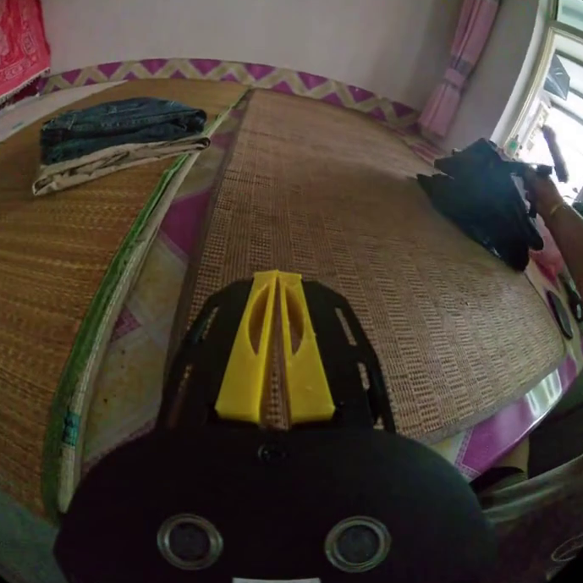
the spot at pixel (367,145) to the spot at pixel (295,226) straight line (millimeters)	862
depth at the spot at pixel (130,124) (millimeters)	396
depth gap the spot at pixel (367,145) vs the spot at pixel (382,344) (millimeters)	641
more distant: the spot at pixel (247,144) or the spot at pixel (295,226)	spot at pixel (247,144)
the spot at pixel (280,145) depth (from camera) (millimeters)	695
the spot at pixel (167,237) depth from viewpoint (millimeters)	372
